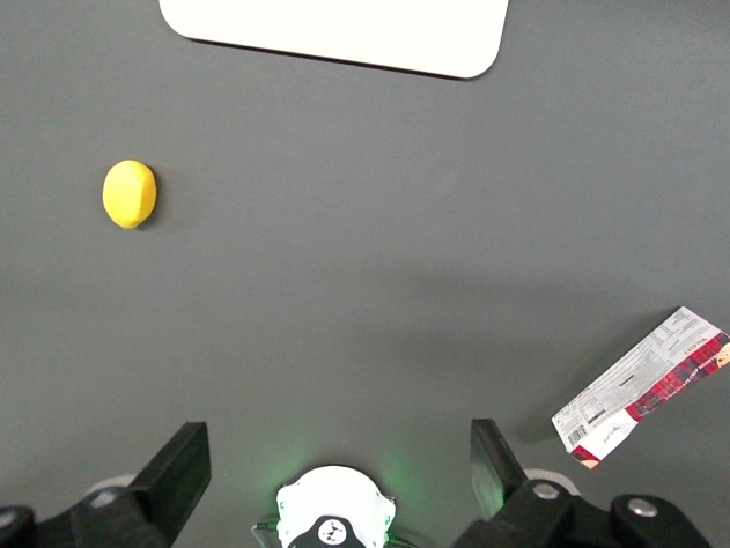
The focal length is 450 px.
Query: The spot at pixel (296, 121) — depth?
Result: 54.0cm.
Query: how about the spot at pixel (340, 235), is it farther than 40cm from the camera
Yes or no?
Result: Yes.
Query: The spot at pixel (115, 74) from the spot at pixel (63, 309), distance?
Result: 32.1cm.
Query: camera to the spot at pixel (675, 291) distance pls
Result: 57.9cm.
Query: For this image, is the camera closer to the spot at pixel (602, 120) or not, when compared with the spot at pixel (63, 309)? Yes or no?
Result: Yes.
